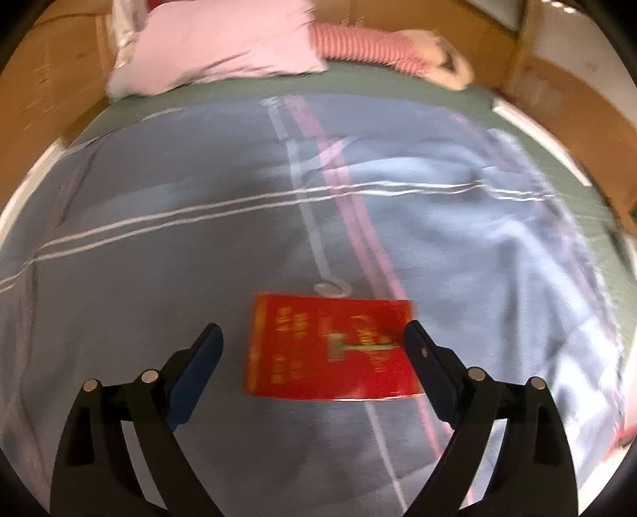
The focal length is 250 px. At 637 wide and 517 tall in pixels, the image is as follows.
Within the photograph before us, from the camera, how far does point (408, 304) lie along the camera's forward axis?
130 millimetres

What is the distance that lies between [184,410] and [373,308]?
102 mm

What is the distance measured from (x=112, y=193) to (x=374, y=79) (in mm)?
596

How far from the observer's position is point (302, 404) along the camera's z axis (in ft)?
0.37

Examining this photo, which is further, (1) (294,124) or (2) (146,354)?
(1) (294,124)

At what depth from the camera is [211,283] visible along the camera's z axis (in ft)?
0.49

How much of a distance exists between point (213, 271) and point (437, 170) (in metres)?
0.25

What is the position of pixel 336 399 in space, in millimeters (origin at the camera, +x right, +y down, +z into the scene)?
(9, 65, 99)

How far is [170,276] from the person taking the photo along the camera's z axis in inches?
5.81

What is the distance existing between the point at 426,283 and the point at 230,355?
13.7cm

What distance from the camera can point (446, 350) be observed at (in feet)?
0.27

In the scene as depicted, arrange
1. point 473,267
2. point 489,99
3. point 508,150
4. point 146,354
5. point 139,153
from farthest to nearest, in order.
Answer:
point 489,99 → point 508,150 → point 139,153 → point 473,267 → point 146,354

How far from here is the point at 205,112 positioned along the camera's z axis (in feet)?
0.97

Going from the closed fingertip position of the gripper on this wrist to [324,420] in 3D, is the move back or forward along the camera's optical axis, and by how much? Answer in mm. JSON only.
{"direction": "back", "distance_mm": 20}

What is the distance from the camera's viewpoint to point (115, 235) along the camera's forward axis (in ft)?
0.52

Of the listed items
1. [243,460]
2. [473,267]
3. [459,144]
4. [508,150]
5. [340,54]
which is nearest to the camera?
[243,460]

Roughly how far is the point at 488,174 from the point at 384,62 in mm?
626

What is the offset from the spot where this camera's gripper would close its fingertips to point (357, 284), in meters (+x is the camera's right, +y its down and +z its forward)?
(0.026, -0.019, 0.030)

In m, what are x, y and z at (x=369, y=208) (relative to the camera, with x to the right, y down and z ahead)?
(0.044, -0.041, 0.198)

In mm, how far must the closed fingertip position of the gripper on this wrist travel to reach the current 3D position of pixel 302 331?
15

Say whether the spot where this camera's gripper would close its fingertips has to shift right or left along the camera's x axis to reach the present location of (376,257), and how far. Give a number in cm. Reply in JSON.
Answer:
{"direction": "right", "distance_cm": 4.2}

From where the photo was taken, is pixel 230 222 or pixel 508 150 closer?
pixel 230 222

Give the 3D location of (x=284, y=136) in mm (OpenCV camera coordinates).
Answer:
(-36, -140, 256)

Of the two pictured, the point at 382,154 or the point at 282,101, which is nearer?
the point at 382,154

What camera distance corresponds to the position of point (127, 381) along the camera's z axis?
103 mm

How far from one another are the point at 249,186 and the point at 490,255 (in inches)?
8.78

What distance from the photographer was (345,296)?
154mm
